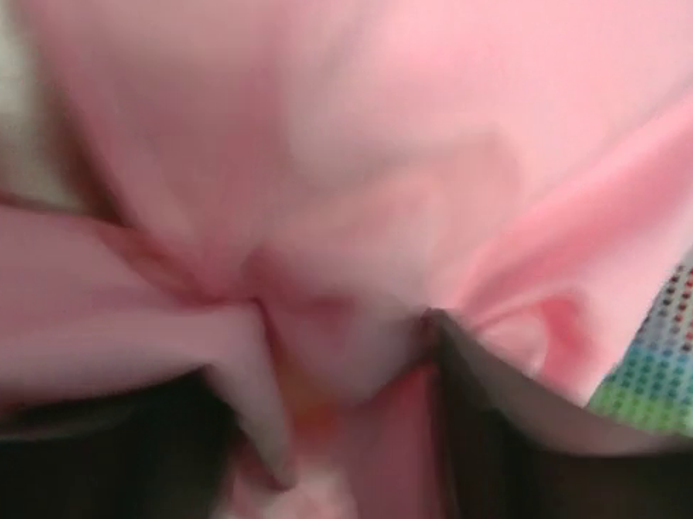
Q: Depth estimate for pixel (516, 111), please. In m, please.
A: 0.172 m
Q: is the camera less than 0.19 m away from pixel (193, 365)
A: Yes
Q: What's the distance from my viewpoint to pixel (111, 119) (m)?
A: 0.116 m
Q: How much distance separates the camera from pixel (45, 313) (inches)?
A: 3.9 in
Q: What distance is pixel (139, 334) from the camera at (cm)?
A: 10.0 cm
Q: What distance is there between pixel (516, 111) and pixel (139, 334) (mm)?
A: 131 mm
